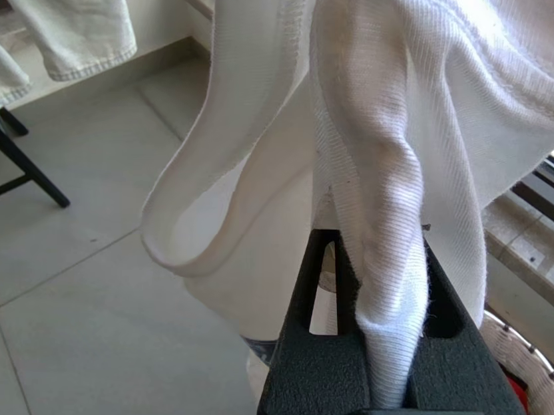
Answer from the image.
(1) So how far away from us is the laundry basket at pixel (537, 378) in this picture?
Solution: around 19.8 in
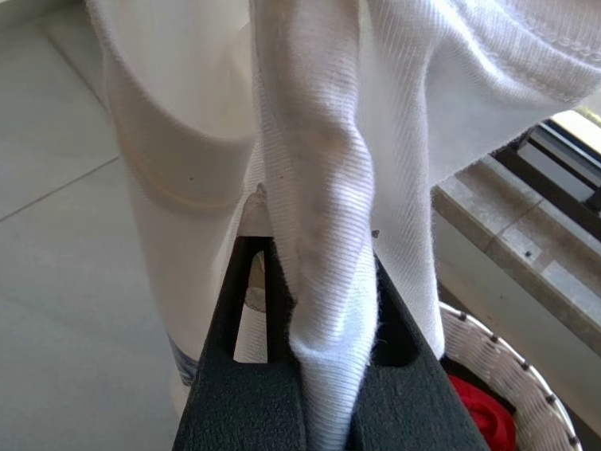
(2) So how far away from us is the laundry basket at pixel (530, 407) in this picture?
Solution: around 21.6 in
